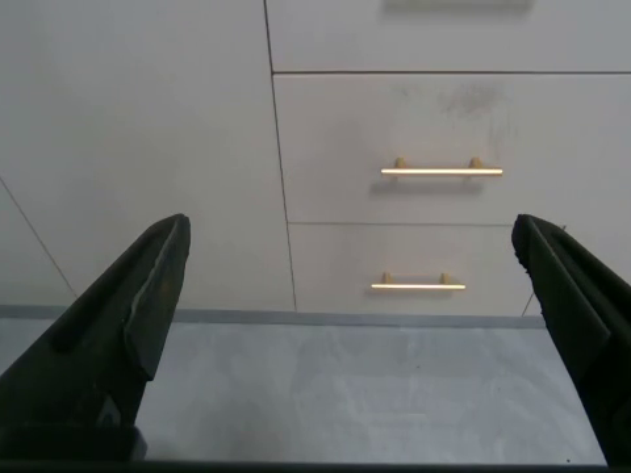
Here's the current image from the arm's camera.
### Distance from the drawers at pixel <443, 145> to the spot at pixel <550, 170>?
Approximately 5.6 in.

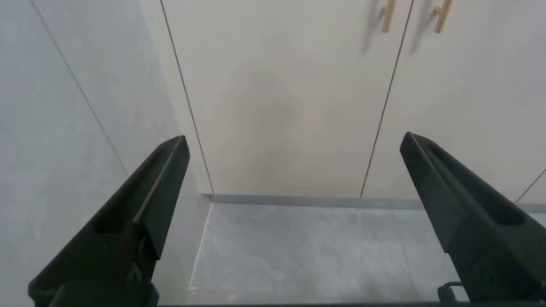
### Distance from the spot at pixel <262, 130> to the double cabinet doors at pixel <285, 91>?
Approximately 3.9 in.

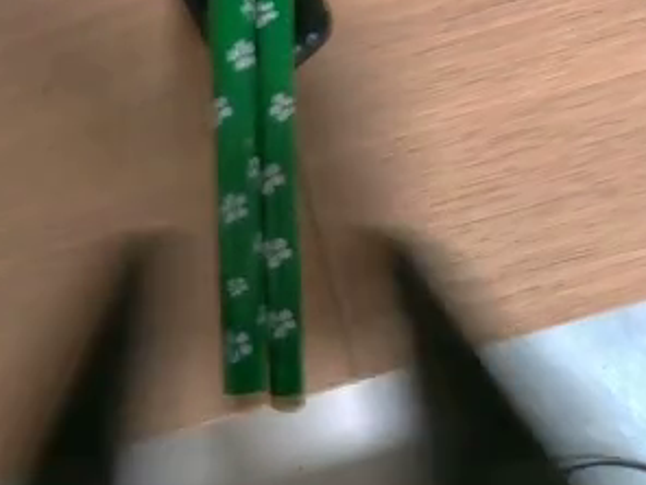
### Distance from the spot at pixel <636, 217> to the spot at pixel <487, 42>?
Approximately 2.0 in.

